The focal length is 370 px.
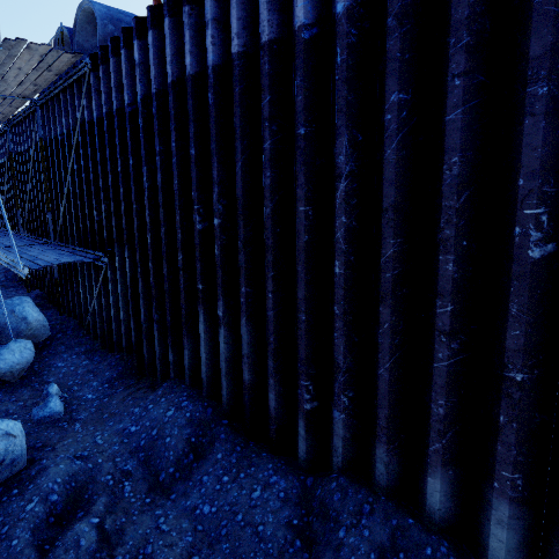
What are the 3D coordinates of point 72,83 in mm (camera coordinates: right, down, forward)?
(-4805, -4549, 7928)

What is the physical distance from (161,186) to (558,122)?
200 inches

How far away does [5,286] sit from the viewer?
14.3 meters

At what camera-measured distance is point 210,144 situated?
5.03 m

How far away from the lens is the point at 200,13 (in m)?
4.65

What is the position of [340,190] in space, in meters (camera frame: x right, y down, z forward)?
(0.58, -0.88, 3.58)

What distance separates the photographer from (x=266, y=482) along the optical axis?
4639 millimetres

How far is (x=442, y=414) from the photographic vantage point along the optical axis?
3.34 meters

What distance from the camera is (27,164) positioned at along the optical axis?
456 inches

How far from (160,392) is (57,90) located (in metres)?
7.41

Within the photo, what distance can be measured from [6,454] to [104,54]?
22.6ft

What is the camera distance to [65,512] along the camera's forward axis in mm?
4568

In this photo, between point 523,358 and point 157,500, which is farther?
point 157,500

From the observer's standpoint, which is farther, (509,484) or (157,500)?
(157,500)

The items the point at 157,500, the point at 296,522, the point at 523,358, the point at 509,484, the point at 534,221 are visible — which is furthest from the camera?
the point at 157,500

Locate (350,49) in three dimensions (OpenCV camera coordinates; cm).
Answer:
(63, -210, 326)

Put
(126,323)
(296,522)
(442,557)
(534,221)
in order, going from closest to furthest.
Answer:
(534,221) → (442,557) → (296,522) → (126,323)

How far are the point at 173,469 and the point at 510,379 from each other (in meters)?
4.26

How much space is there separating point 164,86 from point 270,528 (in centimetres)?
606

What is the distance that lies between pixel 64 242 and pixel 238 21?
324 inches

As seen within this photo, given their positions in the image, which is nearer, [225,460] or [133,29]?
[225,460]

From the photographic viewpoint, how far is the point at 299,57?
11.8ft

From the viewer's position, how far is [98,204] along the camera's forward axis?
25.9ft
